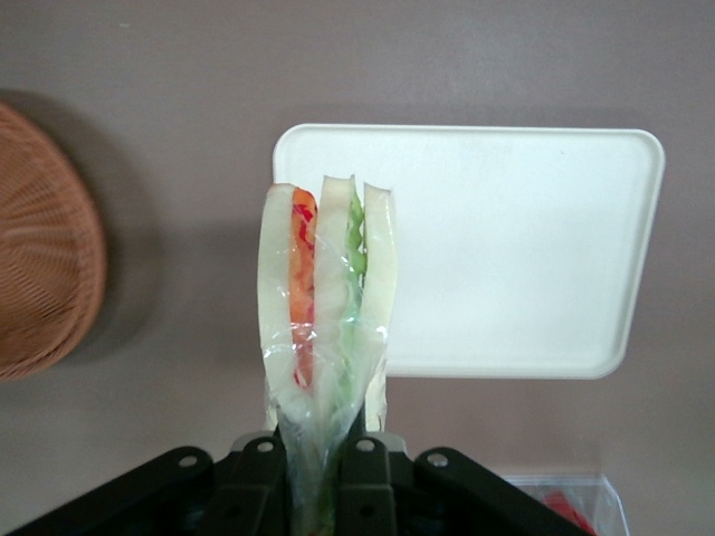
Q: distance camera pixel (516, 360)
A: 0.495 metres
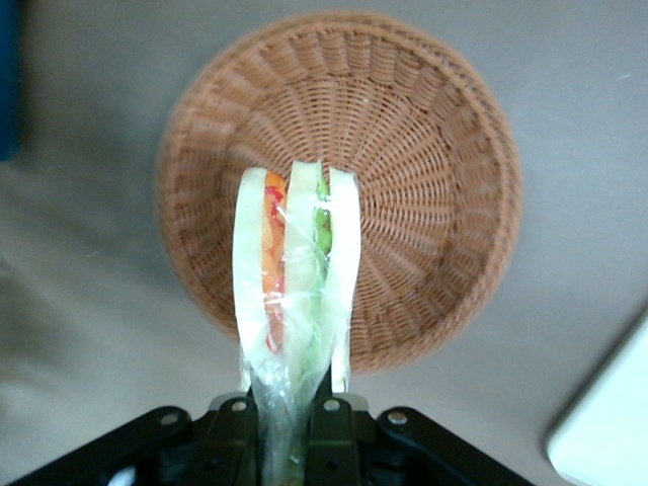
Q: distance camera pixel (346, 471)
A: 0.083 metres
